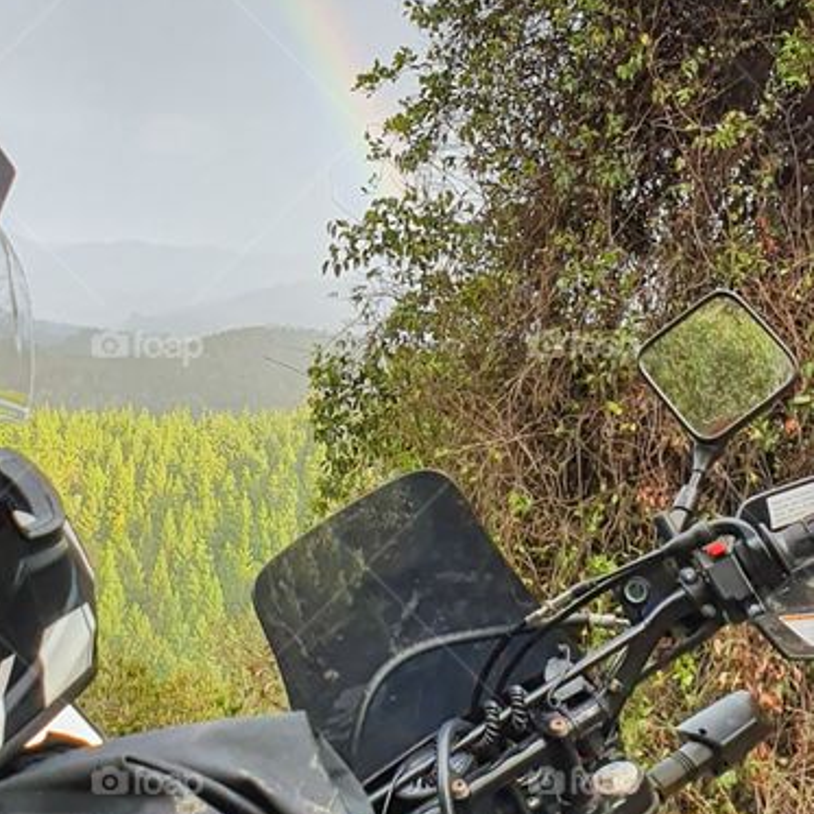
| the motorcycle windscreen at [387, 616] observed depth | 4.9 feet |
